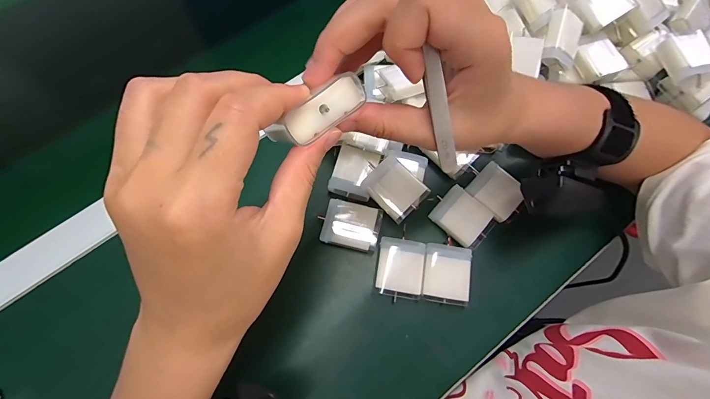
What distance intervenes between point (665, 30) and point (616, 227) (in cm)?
22.1

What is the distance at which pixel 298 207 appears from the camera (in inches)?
6.27

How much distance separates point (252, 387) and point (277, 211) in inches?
5.95

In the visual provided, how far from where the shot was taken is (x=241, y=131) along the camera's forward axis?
123 mm

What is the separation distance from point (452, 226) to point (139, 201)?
26.4 centimetres

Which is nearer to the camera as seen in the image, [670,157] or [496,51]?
[496,51]

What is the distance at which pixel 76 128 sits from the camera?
170.1 centimetres

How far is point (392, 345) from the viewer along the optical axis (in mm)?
312

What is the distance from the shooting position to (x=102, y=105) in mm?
1749

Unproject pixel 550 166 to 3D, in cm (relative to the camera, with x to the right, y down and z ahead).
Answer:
(15.6, -2.6, 27.4)

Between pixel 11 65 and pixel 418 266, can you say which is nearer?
pixel 418 266

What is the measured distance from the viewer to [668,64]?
0.340m

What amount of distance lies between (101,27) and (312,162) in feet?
6.697

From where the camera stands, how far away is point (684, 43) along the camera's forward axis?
0.347m

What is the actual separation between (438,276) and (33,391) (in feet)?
1.239

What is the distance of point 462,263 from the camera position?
1.019ft

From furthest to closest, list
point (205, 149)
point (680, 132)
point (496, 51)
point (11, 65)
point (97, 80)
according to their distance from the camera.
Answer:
point (97, 80)
point (11, 65)
point (680, 132)
point (496, 51)
point (205, 149)

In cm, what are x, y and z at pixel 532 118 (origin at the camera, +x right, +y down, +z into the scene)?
(10.6, -4.8, 20.6)

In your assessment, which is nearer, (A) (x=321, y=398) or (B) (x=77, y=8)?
(A) (x=321, y=398)

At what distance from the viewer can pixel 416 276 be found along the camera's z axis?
0.308 m

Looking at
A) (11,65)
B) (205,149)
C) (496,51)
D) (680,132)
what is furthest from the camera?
(11,65)

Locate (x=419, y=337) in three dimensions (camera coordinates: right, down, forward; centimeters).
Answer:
(5.9, 12.5, 31.2)

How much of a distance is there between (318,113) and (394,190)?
165mm
